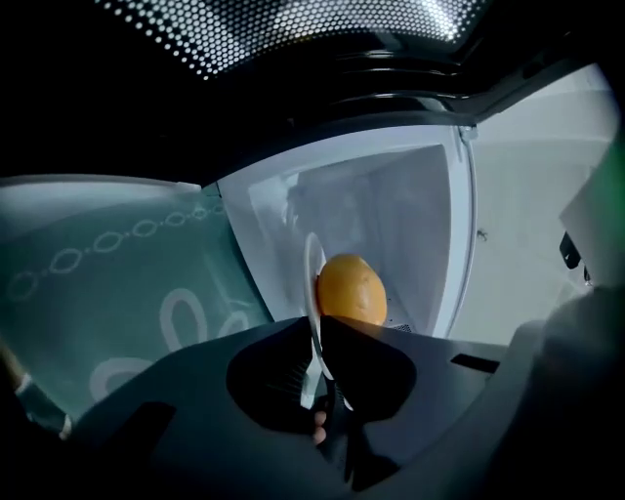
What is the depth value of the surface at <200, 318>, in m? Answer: It's roughly 0.092 m from the lens.
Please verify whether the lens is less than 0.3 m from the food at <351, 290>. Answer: yes
